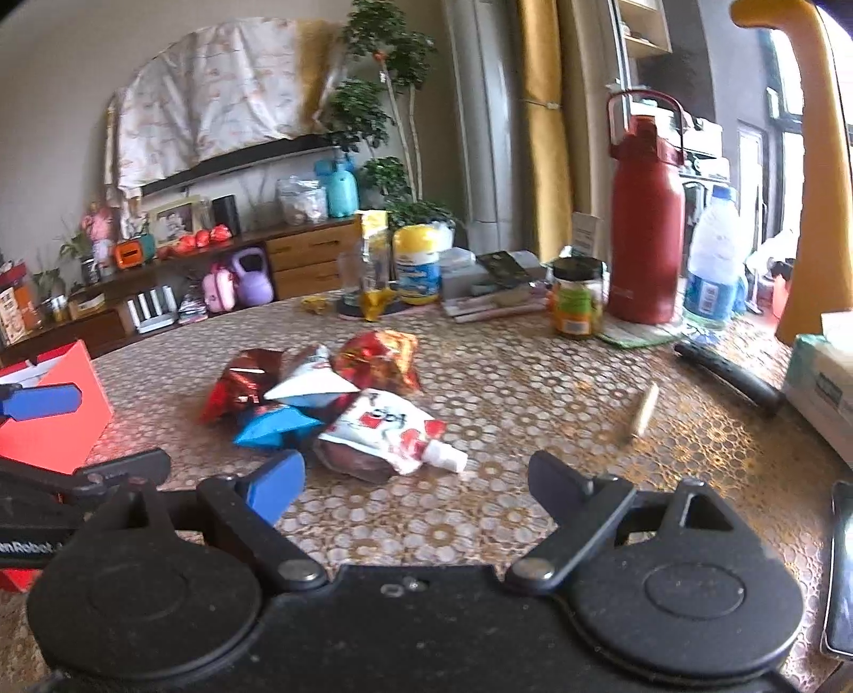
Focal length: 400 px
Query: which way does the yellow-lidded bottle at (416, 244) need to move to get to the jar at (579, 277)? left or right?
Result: Right
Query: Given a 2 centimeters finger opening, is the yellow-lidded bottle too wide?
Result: Yes
